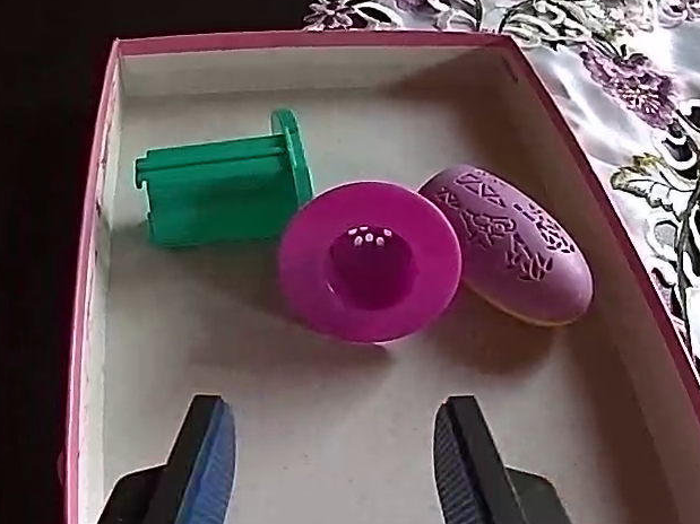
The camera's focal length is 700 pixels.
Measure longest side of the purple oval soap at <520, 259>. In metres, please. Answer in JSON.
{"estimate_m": 0.074}
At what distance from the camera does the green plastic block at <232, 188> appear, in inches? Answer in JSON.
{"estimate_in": 9.3}
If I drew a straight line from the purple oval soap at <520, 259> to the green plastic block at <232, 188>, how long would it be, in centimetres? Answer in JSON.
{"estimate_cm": 10.1}
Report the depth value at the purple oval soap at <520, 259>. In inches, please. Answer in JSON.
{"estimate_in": 9.1}
